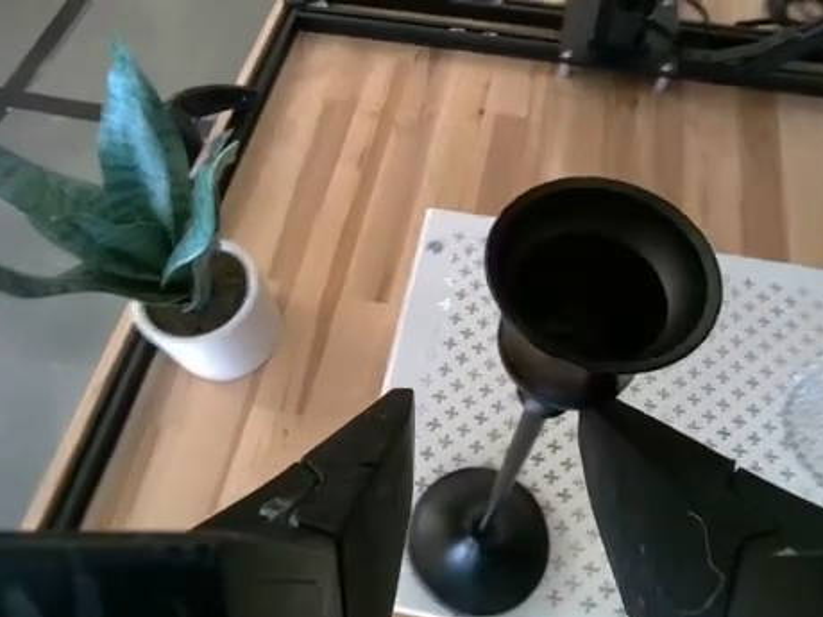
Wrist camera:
If you want to line up with the small top cup at pixel x=603, y=285, is it a left or a right move? right
the depth at the small top cup at pixel x=603, y=285? Answer in cm. Leave out the unit. 10.0
